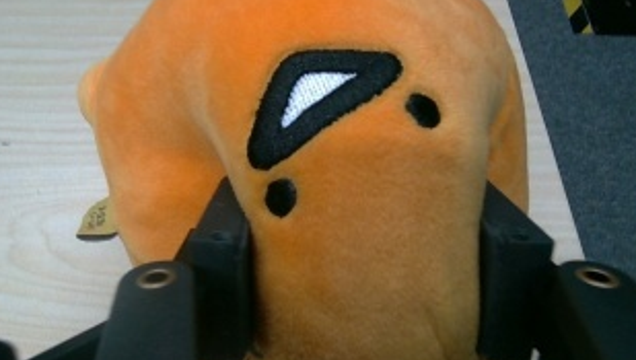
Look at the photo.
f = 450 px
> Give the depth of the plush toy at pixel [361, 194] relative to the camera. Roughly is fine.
Roughly 67 mm
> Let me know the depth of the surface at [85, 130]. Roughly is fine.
Roughly 212 mm
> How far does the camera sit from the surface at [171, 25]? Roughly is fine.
Roughly 84 mm
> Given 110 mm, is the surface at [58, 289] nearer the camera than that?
Nope
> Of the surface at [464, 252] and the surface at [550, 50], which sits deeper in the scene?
The surface at [550, 50]
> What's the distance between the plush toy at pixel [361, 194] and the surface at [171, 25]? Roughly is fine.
Roughly 50 mm
